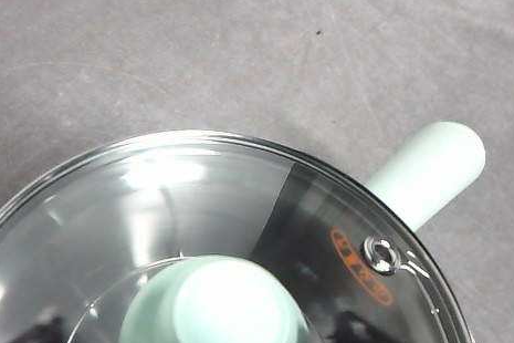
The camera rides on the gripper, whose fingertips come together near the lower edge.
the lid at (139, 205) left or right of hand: left
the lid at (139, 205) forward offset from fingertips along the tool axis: 6.0 cm
